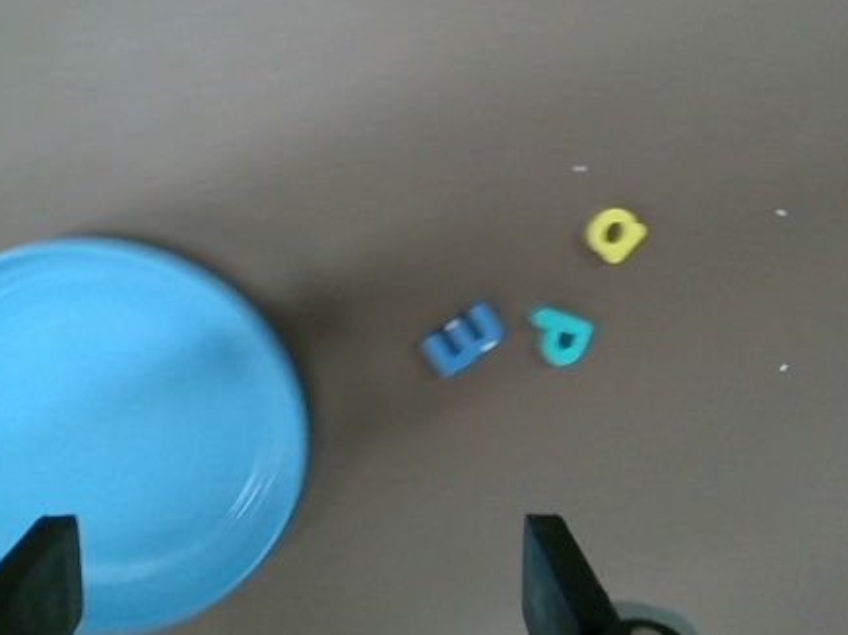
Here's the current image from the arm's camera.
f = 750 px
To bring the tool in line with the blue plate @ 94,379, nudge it left.
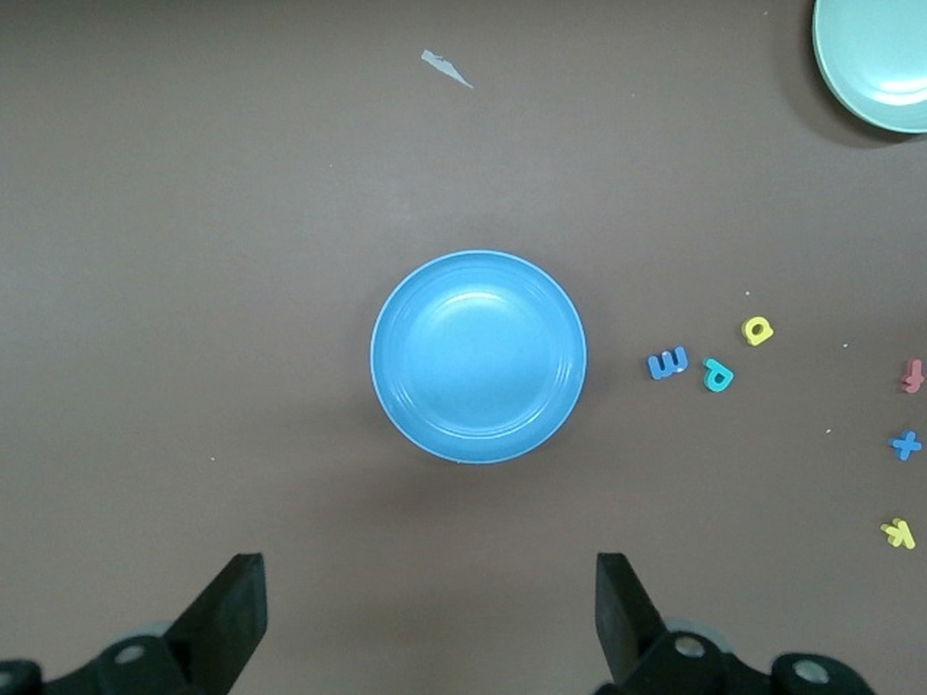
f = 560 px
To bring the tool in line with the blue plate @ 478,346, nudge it right.
